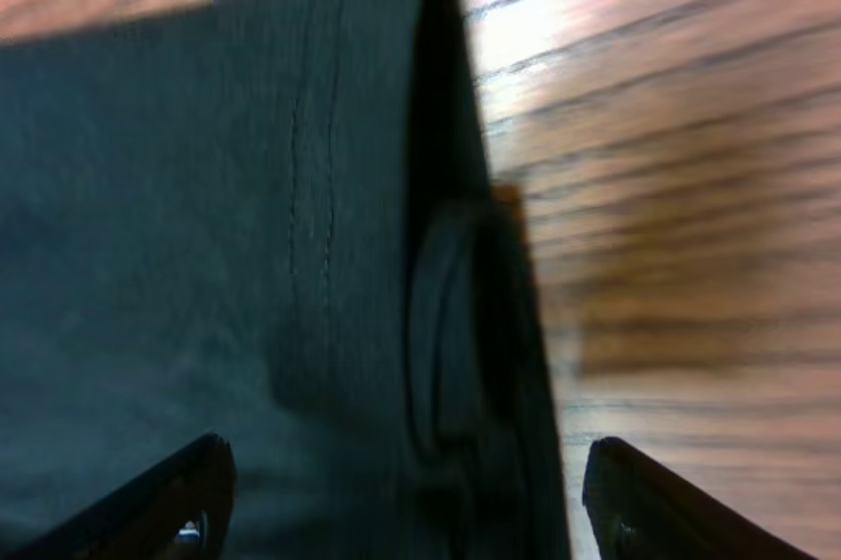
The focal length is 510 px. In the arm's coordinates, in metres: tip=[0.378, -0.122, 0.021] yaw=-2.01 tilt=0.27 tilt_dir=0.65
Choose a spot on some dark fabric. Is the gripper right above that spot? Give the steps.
Dark fabric: at (192, 168)
Where the gripper would land: (434, 393)
Offset right in the image: about -0.060 m
Offset up in the image: about 0.050 m
Image right, in the arm's axes = (cos(yaw), sin(yaw)) = (cos(-2.01), sin(-2.01)) = (-0.425, -0.905)
Image up, in the arm's axes = (-sin(yaw), cos(yaw)) = (0.905, -0.425)
Move = offset right * image right + offset up * image up = -0.060 * (-0.425, -0.905) + 0.050 * (0.905, -0.425) = (0.071, 0.033) m
New position = tip + move = (0.378, -0.122) + (0.071, 0.033) = (0.449, -0.089) m
Distance to move = sqrt(0.071^2 + 0.033^2) = 0.078 m
Lined up (within 0.02 m)? 0.078 >= 0.02, so no
